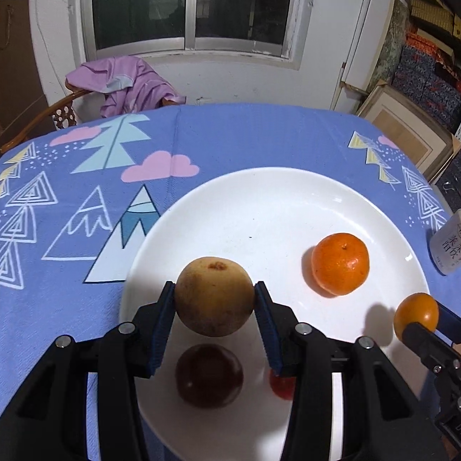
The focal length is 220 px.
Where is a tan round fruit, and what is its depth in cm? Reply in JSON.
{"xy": [214, 293], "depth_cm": 9.8}
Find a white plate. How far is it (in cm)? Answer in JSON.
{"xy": [261, 218], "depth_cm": 18.6}
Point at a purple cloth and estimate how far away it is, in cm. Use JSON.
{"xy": [131, 87], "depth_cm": 62.1}
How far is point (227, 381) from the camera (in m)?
0.090
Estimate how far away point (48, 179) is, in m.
0.221
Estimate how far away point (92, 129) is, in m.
0.277
